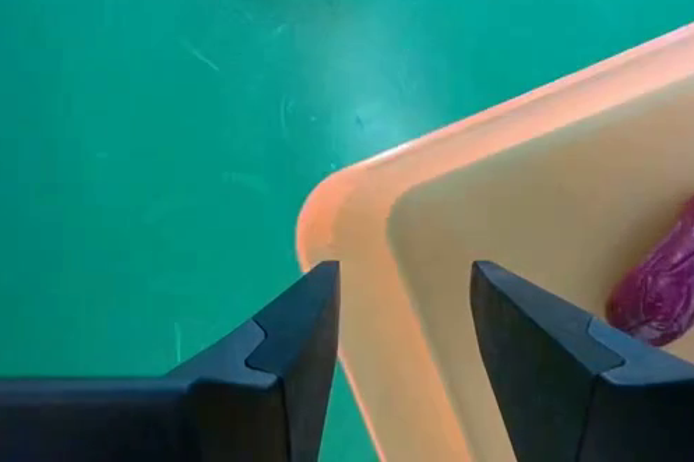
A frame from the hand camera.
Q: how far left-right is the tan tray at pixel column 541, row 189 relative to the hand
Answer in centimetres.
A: 4.9 cm right
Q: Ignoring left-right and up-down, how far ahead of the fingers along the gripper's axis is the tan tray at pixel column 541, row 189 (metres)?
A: about 0.062 m
